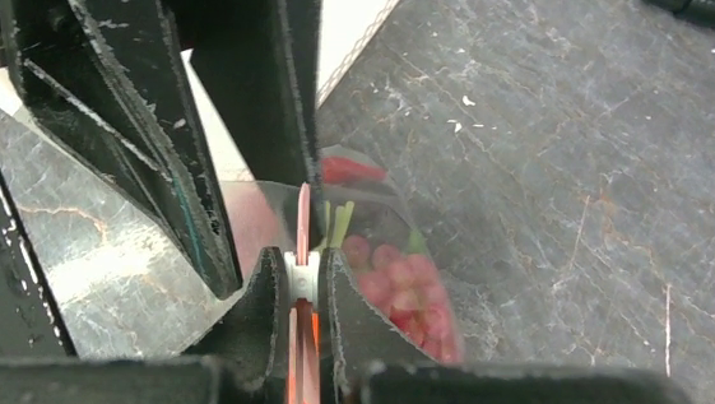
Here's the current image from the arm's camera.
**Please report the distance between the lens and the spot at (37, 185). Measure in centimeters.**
Maybe 39.1 centimeters.

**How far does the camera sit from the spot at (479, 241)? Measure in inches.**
Roughly 16.9 inches from the viewpoint.

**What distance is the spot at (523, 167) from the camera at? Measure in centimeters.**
Roughly 45.0 centimeters from the viewpoint.

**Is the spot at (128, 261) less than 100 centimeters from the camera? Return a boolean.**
true

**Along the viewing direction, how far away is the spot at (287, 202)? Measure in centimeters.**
16.3 centimeters, roughly.

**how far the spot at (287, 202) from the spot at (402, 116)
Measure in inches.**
About 11.7 inches apart.

